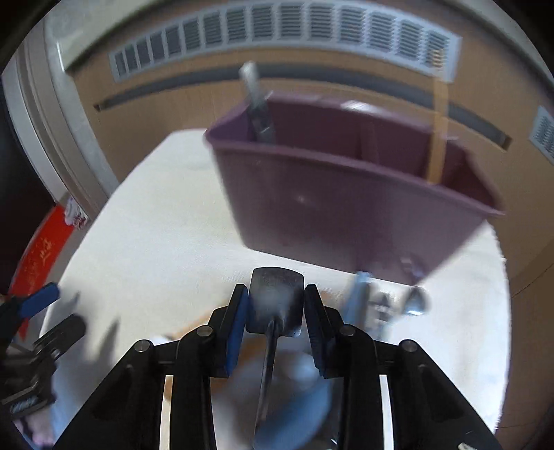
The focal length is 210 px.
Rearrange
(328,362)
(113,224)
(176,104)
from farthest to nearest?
1. (176,104)
2. (113,224)
3. (328,362)

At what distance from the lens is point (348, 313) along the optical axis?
0.136m

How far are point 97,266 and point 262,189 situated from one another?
0.206 m

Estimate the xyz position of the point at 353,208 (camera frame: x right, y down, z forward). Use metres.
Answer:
(0.044, -0.015, 0.115)

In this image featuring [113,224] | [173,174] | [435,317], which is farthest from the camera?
[173,174]

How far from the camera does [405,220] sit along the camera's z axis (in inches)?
4.22

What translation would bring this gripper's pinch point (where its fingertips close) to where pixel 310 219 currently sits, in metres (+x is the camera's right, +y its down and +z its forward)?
(0.021, -0.046, 0.006)

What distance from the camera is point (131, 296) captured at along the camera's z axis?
0.509ft

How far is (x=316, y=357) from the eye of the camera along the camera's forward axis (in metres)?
0.075

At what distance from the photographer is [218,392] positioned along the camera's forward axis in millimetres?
113

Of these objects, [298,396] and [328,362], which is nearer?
[328,362]

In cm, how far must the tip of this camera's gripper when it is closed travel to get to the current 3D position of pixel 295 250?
4.6

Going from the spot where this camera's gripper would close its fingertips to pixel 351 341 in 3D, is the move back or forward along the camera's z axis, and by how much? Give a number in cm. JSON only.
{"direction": "back", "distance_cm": 6.0}

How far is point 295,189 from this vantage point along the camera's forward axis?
0.117m

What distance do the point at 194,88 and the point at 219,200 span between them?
0.229m

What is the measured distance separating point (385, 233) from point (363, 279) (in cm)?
4.4

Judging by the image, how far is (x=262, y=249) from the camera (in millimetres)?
178

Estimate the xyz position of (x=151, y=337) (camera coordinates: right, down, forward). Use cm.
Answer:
(-9.9, 8.2, 13.5)

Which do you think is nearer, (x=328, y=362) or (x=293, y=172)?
(x=328, y=362)

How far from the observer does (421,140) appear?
0.127 meters

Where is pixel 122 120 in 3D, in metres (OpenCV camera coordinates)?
(-0.355, -0.266, 0.346)

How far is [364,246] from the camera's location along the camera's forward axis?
138mm

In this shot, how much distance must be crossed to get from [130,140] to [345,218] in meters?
0.526

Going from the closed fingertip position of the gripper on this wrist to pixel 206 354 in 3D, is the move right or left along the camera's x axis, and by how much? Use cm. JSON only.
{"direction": "left", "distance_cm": 2.7}

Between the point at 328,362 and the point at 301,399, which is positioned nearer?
the point at 328,362

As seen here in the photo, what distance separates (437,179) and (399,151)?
0.039 metres

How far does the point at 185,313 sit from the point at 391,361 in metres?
0.144
